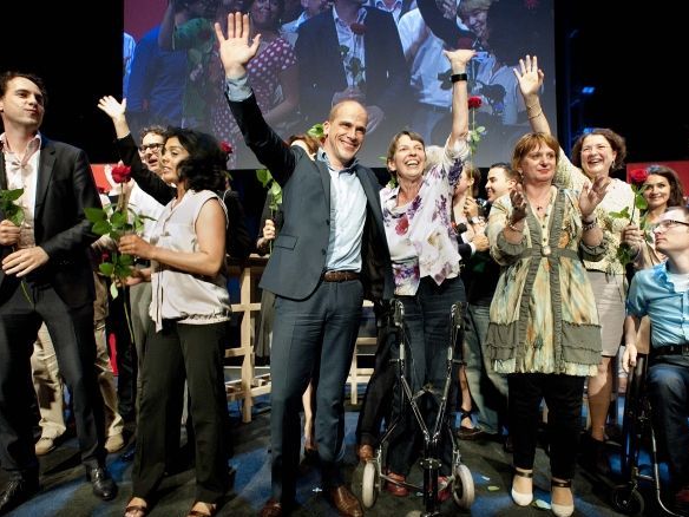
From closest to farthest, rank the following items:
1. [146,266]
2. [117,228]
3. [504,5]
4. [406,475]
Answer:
[117,228] < [406,475] < [146,266] < [504,5]

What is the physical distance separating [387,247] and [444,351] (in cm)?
64

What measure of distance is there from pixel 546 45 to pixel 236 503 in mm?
5784

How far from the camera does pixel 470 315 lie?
3.56 m

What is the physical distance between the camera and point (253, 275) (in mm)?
4145

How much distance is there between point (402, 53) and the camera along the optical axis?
6191 millimetres

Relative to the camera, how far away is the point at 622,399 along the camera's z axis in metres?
4.37

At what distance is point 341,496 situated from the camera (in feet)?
7.96

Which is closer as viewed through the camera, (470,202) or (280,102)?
(470,202)

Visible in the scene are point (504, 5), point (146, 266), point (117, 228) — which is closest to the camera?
point (117, 228)

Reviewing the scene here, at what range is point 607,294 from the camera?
3.03m

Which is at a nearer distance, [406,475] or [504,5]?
[406,475]

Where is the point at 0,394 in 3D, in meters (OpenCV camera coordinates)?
(-1.62, 0.64, 2.48)

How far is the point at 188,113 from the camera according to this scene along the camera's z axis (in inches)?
251

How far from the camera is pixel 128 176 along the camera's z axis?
8.32 feet

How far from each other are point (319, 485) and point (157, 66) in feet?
17.9

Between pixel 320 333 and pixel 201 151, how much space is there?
3.27 ft

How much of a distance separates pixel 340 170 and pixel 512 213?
798 mm

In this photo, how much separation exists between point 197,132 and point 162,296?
2.57 ft

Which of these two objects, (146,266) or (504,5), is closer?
(146,266)

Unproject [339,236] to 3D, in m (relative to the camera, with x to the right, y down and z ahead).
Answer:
(-0.02, -0.10, 2.36)

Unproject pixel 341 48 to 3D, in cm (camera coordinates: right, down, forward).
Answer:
(-4, -243, 615)

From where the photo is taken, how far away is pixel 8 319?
2.48 meters
